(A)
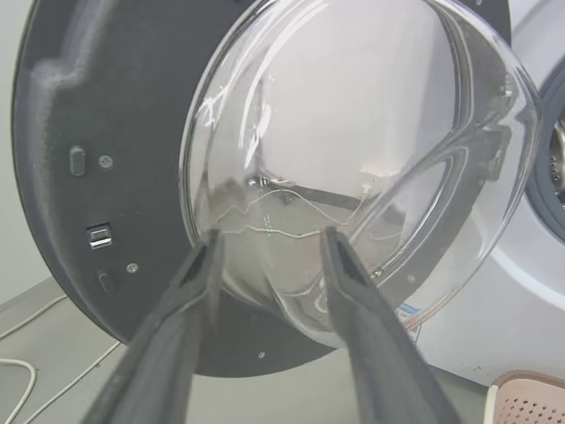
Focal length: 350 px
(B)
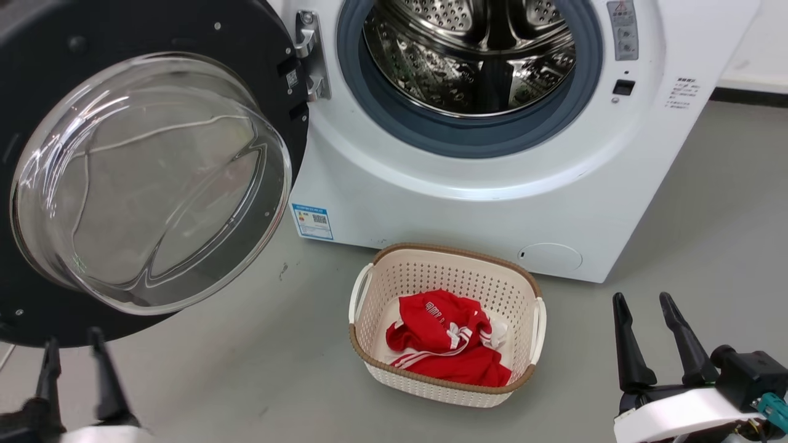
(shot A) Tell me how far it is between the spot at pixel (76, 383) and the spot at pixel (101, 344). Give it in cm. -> 9.9 cm.
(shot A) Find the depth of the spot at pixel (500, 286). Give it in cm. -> 52.3 cm.
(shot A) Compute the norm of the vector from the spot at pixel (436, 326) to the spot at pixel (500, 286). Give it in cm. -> 13.8 cm.
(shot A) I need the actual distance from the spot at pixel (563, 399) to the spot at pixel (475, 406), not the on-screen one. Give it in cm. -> 14.4 cm.
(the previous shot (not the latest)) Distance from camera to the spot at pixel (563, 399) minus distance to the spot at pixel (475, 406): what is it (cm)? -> -10.3 cm.
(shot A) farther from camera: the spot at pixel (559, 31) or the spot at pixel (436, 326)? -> The spot at pixel (436, 326).
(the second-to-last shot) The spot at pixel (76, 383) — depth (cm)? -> 66.5 cm.
